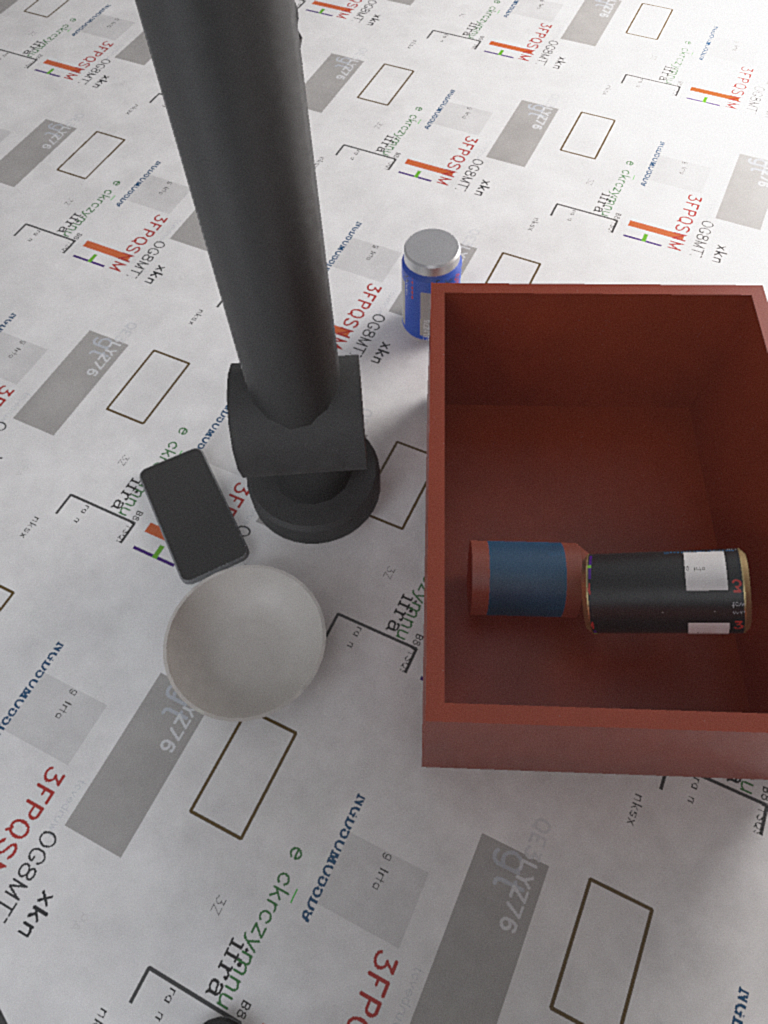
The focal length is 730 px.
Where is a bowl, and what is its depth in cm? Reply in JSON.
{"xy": [244, 643], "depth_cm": 68.3}
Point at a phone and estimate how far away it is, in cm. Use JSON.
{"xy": [193, 516], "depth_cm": 74.7}
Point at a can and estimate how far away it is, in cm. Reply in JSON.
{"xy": [667, 592], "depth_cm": 55.9}
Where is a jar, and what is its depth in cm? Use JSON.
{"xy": [424, 269], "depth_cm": 76.6}
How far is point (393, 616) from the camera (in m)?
0.696
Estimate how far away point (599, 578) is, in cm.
58.0
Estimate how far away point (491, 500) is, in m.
0.751
